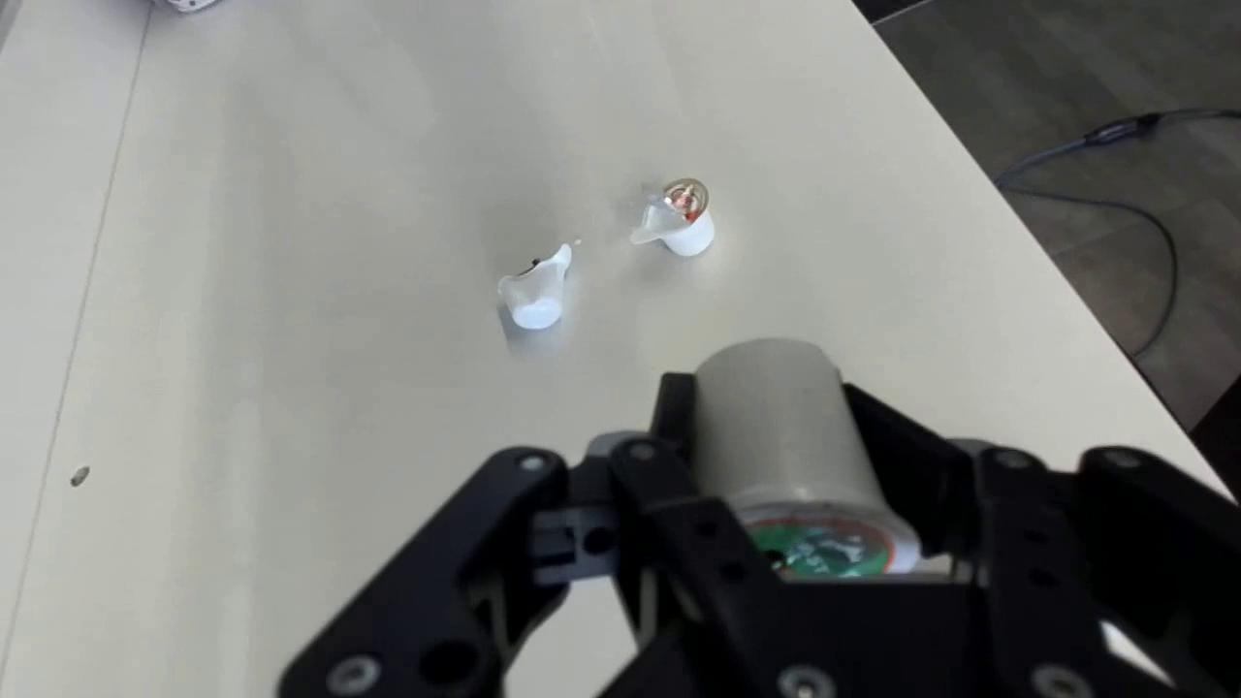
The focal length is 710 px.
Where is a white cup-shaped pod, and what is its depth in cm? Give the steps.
Location: (531, 292)
Opposite edges: (532, 267), (560, 316)
Size in pixels = √((560 - 532)² + (316 - 267)²) = 56 px
Real size ≈ 3.1 cm
Depth = focal length × real size / size in pixels = 710 × 3.1 / 56 = 39.3 cm
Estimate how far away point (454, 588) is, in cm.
9.0
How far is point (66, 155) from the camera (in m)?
0.58
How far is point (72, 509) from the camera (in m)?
0.44
